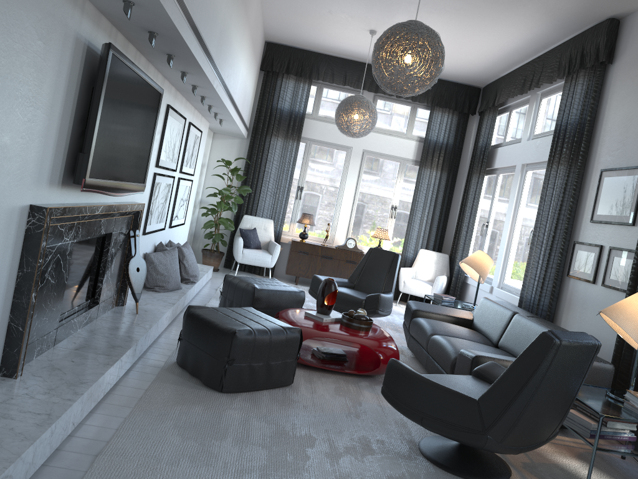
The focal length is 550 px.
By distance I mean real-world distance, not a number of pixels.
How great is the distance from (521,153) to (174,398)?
16.6 ft

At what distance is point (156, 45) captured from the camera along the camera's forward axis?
3.24 m

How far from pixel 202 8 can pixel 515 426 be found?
2.79 metres

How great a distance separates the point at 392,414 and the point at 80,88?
249 cm

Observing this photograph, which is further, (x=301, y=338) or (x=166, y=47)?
(x=301, y=338)

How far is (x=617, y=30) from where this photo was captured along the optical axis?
4.90 meters

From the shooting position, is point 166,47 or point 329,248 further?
point 329,248

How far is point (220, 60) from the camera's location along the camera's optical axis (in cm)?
429

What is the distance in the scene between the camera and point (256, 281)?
4.95 m

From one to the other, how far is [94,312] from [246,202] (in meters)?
4.46

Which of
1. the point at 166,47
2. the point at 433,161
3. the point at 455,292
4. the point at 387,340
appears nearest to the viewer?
the point at 166,47

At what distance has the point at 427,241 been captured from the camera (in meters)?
8.11

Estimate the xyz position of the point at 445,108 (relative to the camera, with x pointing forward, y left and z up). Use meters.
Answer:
(8.04, -1.84, 1.58)

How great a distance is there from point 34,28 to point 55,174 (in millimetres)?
710

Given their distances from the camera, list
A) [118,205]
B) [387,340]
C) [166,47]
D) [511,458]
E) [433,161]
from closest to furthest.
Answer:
[511,458] → [166,47] → [118,205] → [387,340] → [433,161]

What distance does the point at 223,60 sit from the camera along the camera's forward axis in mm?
4463

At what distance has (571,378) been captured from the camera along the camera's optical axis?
2.49 metres

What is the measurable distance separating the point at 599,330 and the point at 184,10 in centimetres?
383

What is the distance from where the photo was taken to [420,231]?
8066 mm

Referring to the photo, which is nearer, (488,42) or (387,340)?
(387,340)

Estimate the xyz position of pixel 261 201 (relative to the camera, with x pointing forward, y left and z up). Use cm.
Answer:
(795, 82, 22)

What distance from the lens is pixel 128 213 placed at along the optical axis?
3.77m

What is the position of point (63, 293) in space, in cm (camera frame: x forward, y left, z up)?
(290, 135, -40)
